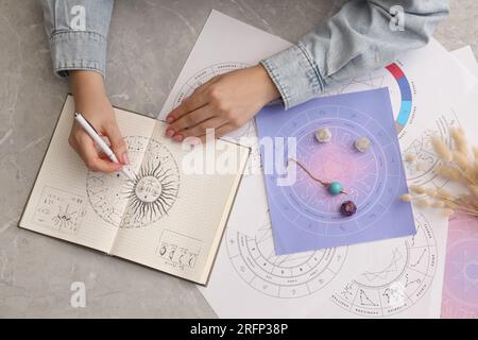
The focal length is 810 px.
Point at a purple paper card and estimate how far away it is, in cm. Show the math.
Position in the image: (328, 165)
Edge pixels: (328, 97), (341, 243)
Size in the image = √((341 - 328)² + (243 - 97)²) = 147 px
Physical size ≈ 21.8 cm
Distance from the camera = focal length · physical size / size in the image = 810 · 21.8 / 147 = 120.1 cm
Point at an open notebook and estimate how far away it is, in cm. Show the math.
Position in the image: (140, 204)
Edge pixels: (34, 185), (229, 208)
Size in the image = √((229 - 34)² + (208 - 185)²) = 196 px
Physical size ≈ 29.1 cm
Distance from the camera = focal length · physical size / size in the image = 810 · 29.1 / 196 = 120.3 cm
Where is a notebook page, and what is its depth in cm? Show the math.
Position in the image: (177, 208)
Edge pixels: (156, 268), (201, 147)
Size in the image = √((201 - 156)² + (268 - 147)²) = 129 px
Physical size ≈ 19.0 cm
Distance from the camera = focal length · physical size / size in the image = 810 · 19.0 / 129 = 119.3 cm
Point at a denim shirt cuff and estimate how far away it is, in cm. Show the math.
Position in the image: (294, 75)
Edge pixels: (278, 53), (310, 98)
Size in the image = √((310 - 278)² + (98 - 53)²) = 55 px
Physical size ≈ 8.1 cm
Distance from the camera = focal length · physical size / size in the image = 810 · 8.1 / 55 = 119.3 cm
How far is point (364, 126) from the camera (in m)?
1.212
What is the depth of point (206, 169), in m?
1.199
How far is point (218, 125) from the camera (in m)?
1.196
